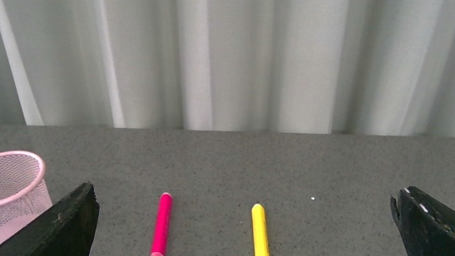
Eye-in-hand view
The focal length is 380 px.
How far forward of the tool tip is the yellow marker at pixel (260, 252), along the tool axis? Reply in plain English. The fingertips would come level with the yellow marker at pixel (260, 252) after a forward move of 8 inches.
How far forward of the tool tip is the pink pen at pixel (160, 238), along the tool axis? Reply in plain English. The fingertips would come level with the pink pen at pixel (160, 238) after a forward move of 9 inches.
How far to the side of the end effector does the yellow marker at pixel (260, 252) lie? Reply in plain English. The lateral move that lines the hand up with the yellow marker at pixel (260, 252) is 2 inches right.
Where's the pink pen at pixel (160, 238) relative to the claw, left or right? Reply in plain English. The pink pen at pixel (160, 238) is positioned to the gripper's left.
